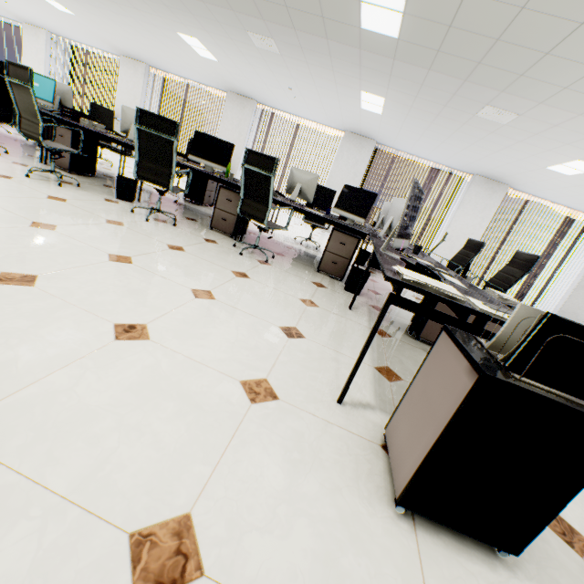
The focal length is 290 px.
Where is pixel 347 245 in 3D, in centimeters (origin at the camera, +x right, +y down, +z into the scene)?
(74, -62, 392)

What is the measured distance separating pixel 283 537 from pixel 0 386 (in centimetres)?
110

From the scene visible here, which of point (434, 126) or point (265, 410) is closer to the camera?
point (265, 410)

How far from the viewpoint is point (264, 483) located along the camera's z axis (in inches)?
40.8

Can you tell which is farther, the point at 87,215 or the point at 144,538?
the point at 87,215

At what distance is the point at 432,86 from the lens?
4402 mm

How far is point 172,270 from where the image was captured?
248 centimetres

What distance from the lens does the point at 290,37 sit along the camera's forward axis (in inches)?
178

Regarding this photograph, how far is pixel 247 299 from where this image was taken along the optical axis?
2453 millimetres

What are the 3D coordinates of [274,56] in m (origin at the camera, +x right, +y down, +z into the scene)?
(-0.33, -4.37, 5.41)

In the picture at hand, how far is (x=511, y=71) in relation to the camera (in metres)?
3.42

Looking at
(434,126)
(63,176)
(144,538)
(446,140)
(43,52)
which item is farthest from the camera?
(43,52)

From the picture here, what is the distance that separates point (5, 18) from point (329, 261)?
51.8ft

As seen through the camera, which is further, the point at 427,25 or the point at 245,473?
the point at 427,25

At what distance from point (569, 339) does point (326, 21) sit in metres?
4.66

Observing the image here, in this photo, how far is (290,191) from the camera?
4.92 meters

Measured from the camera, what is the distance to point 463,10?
280cm

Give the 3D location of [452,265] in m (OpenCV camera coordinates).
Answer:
(2.89, -0.49, 5.27)

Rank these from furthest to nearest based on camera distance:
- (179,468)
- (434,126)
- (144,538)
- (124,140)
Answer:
(434,126) → (124,140) → (179,468) → (144,538)

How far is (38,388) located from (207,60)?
27.9 ft

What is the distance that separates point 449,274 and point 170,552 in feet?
7.92

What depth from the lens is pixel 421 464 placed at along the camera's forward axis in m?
1.03

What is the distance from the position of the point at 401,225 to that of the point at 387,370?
1031 millimetres
